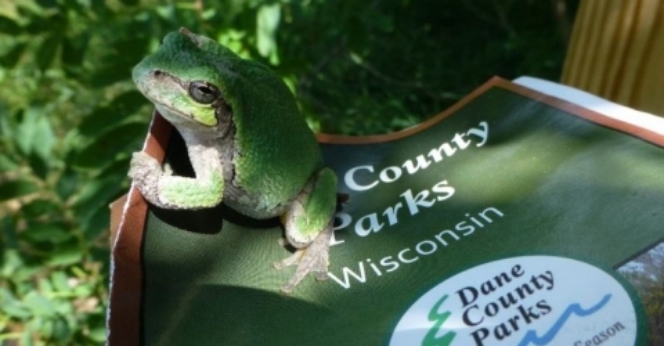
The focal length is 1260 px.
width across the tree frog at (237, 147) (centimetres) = 2.4
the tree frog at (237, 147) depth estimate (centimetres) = 18.5
